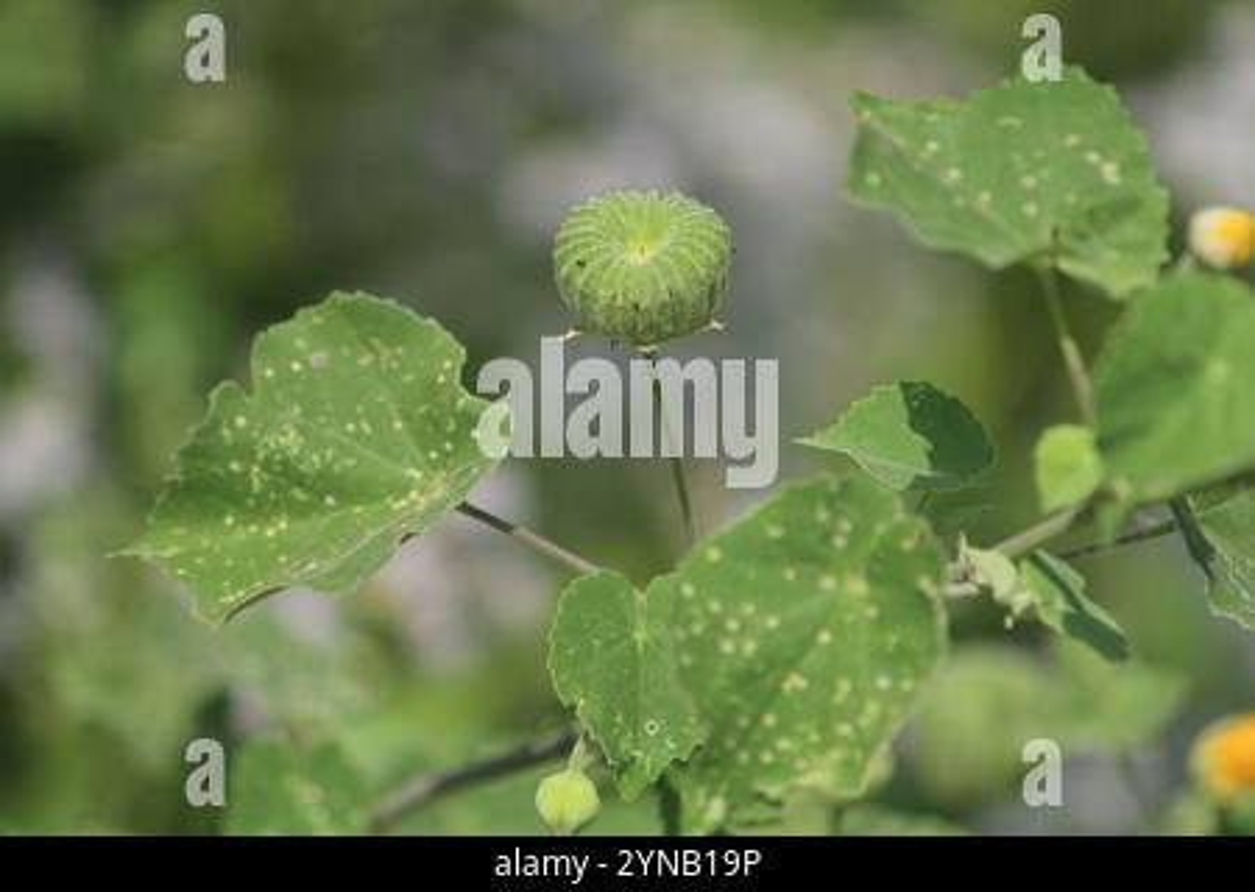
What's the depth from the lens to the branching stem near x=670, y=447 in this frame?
40.6 cm
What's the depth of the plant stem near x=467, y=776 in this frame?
44.9 cm
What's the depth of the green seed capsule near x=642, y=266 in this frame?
40.2 cm
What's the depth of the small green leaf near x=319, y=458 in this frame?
41.0 cm
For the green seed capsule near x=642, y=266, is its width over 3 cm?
No
